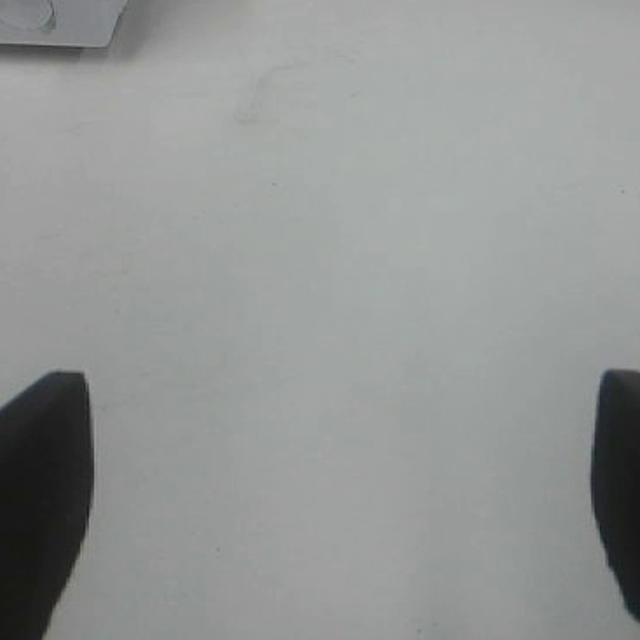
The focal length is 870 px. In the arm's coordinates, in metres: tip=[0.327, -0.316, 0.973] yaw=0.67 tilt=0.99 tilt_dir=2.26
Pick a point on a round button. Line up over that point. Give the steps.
Round button: at (21, 4)
Spot straight below the gripper: below the picture
Error right in the picture ≈ -0.180 m
Error up in the picture ≈ 0.334 m
Picture right, in the arm's axes = (cos(yaw), sin(yaw)) = (cos(0.67), sin(0.67)) = (0.784, 0.621)
Picture up, in the arm's axes = (-sin(yaw), cos(yaw)) = (-0.621, 0.784)
Move = error right × picture right + error up × picture up = -0.180 × (0.784, 0.621) + 0.334 × (-0.621, 0.784) = (-0.349, 0.150) m
Goal = tip + move = (0.327, -0.316) + (-0.349, 0.150) = (-0.022, -0.166) m
Distance to move = √((-0.349)² + 0.150²) = 0.380 m
Lined up before the move (within 0.02 m)? 0.380 ≥ 0.02, so no
